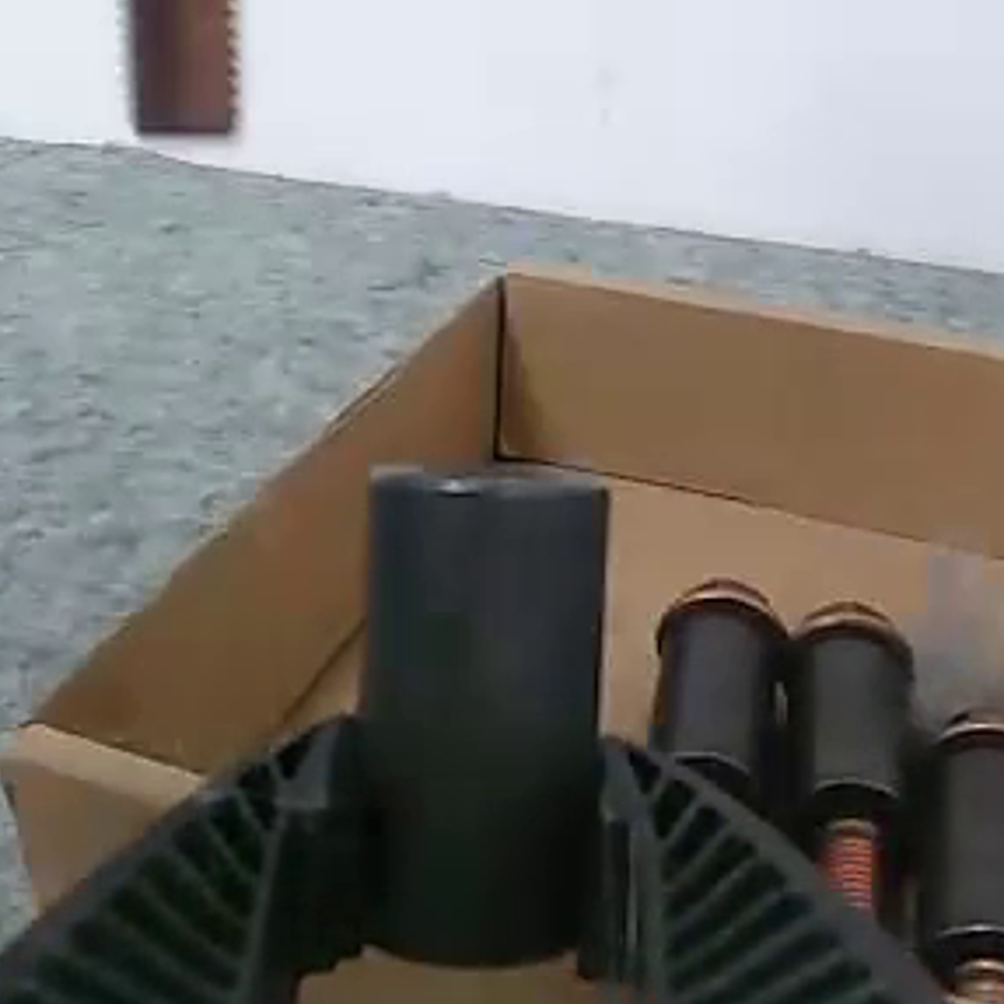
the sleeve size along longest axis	0.04 metres
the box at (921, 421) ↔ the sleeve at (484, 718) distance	0.18 metres
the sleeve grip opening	0.02 metres
